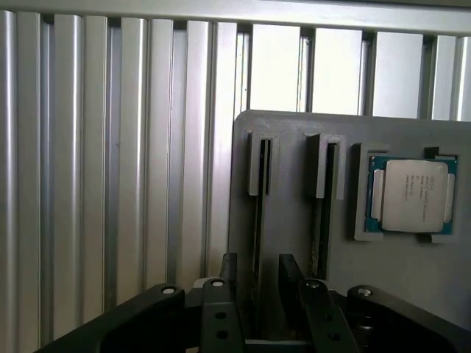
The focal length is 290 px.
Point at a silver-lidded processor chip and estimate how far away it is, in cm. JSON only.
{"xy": [413, 192], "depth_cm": 16.7}
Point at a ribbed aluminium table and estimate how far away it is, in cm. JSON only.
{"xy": [88, 184], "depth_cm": 18.1}
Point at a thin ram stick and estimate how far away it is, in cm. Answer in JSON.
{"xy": [258, 228], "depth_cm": 17.5}
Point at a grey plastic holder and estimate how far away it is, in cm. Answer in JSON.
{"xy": [290, 220], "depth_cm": 18.0}
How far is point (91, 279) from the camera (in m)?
0.183
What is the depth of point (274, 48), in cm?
18.1
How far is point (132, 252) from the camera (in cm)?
18.3
